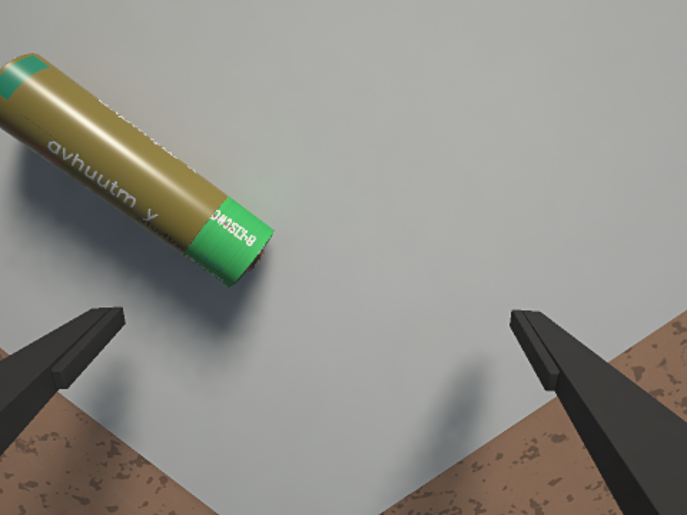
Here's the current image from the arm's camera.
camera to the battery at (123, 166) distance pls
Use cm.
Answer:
approx. 11.3 cm
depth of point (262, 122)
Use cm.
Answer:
approx. 12.6 cm
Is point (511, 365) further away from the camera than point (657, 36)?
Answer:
yes
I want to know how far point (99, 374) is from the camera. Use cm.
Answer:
approx. 15.3 cm
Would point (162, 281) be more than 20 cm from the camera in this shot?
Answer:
no
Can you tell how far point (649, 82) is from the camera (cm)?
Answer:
approx. 11.8 cm
